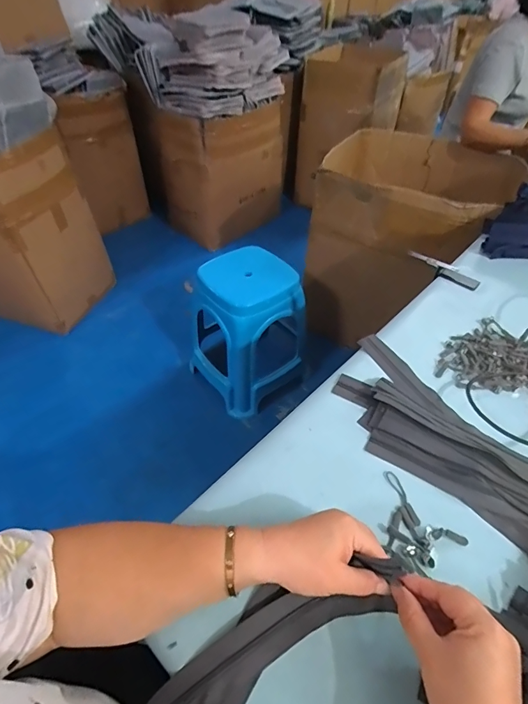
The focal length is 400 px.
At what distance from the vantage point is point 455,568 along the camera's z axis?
40.4 cm

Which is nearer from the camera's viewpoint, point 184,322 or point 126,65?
point 184,322

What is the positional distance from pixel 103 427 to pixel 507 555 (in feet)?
4.887

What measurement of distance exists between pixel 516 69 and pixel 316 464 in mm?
1472

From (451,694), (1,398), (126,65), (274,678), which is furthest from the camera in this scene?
(126,65)

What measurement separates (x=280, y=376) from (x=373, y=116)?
1565mm

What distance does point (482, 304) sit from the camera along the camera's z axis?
2.327 ft

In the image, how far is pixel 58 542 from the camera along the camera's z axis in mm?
346

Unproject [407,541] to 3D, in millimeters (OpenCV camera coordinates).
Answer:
(152, 200, 420)

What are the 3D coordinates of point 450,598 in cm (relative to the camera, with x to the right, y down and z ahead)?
(14.9, 19.6, 31.7)

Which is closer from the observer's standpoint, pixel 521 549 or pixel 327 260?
pixel 521 549

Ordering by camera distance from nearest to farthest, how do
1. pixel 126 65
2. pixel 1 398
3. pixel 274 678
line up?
1. pixel 274 678
2. pixel 1 398
3. pixel 126 65

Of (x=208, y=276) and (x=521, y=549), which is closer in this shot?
(x=521, y=549)

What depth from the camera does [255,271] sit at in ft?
4.076

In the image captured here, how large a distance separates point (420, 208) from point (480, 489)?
91.0 cm

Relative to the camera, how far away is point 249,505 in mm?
449

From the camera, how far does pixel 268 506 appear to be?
45.1 cm

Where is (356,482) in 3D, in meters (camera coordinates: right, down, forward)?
(0.110, 0.154, 0.470)

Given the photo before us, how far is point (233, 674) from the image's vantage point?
1.110 ft

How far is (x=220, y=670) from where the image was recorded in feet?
1.121

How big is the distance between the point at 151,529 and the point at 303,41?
249.9 cm

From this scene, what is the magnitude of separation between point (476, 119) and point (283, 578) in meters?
1.505

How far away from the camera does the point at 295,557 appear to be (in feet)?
1.096
